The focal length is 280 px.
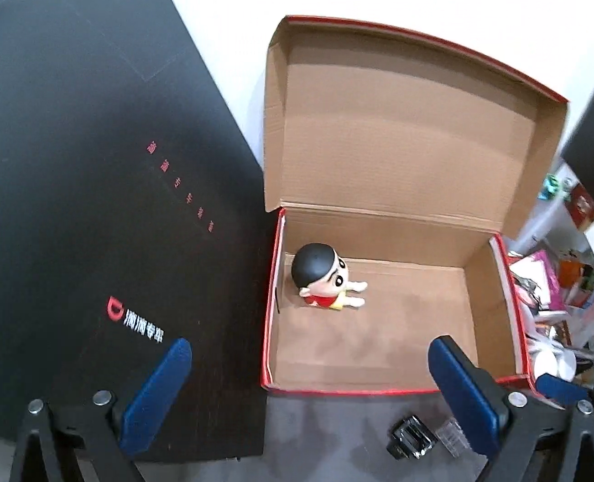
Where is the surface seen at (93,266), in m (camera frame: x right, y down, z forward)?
(-0.106, 0.011, 0.117)

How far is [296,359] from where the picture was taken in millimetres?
336

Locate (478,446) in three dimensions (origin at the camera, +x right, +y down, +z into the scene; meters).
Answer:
(0.055, 0.062, 0.054)

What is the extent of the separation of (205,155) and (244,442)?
0.910ft

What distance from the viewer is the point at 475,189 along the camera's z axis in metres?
0.30

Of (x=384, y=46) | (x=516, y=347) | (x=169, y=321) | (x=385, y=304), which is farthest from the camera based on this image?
(x=385, y=304)

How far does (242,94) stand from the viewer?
0.968ft

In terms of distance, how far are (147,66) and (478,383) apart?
27.0cm

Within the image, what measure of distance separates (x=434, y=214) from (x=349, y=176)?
123 millimetres

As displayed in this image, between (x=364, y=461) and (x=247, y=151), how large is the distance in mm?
412

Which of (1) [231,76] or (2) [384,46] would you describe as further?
(1) [231,76]

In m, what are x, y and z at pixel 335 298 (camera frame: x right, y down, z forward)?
(0.050, 0.075, 0.358)

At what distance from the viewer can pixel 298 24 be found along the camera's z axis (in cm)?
19.5

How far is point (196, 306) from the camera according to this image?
20.1cm

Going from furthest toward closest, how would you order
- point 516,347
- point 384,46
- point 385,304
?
point 385,304, point 516,347, point 384,46

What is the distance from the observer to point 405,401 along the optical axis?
0.989 ft

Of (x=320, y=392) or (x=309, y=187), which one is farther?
(x=309, y=187)

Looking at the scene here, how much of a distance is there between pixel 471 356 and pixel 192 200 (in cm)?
42.0

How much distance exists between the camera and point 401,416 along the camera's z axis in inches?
11.38

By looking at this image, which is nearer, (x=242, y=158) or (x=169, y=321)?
(x=169, y=321)

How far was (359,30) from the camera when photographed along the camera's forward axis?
20.3 centimetres

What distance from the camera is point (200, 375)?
187 millimetres

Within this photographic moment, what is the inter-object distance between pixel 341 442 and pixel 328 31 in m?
0.45
